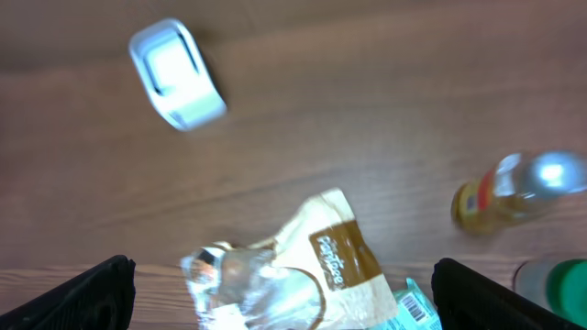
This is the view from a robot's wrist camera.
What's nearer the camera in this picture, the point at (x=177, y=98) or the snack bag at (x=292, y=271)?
the snack bag at (x=292, y=271)
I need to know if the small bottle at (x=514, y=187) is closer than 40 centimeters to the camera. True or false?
true
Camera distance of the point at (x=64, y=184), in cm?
about 49.4 centimeters
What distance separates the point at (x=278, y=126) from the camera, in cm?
about 44.4 centimeters
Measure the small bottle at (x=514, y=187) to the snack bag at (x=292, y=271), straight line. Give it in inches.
about 9.0 inches
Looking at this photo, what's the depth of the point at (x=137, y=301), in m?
about 0.406 meters
